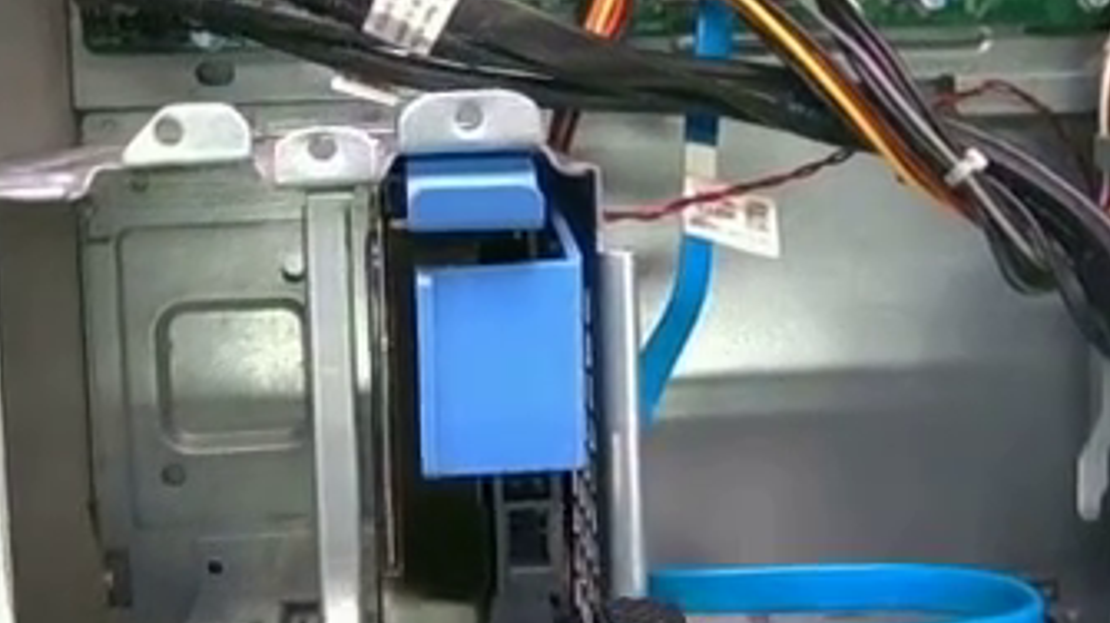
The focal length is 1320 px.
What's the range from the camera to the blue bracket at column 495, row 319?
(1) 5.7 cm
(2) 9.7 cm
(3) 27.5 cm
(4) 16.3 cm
4
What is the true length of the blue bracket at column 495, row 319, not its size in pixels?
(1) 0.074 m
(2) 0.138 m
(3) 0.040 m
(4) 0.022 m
3
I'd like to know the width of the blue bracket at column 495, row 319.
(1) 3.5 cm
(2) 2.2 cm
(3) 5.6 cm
2
